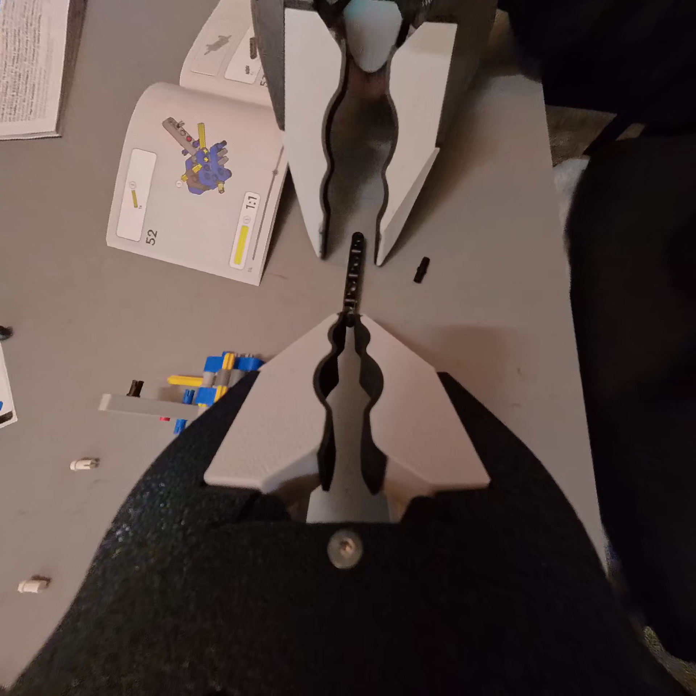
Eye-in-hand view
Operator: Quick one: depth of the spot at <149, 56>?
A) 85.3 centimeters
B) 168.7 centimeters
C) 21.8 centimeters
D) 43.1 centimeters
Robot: C
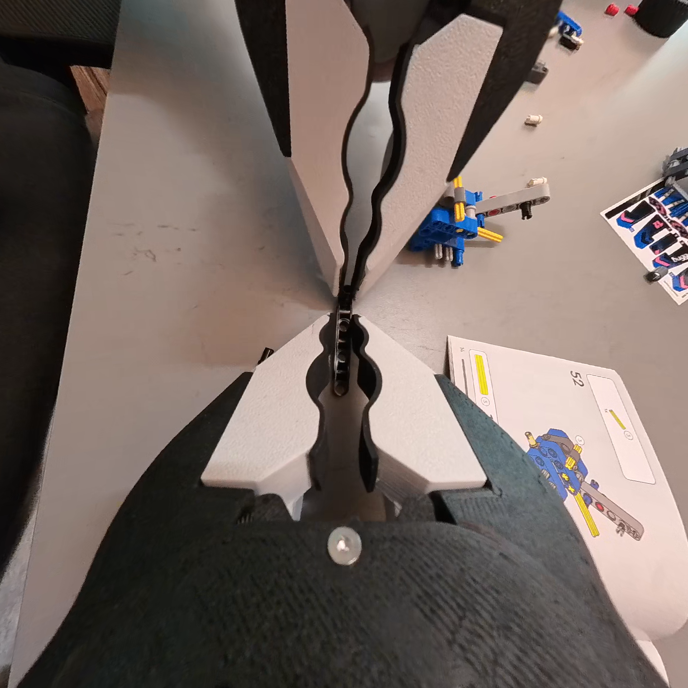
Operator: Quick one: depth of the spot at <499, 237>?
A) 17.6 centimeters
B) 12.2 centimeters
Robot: A
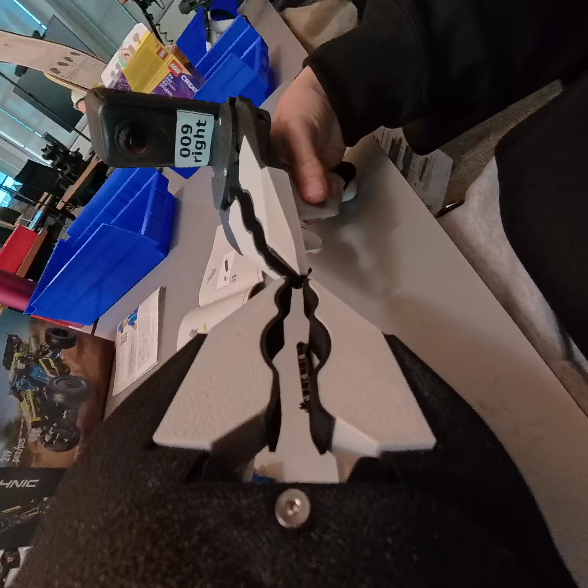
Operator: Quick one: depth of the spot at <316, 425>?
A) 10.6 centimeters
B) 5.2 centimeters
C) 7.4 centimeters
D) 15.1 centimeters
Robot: C
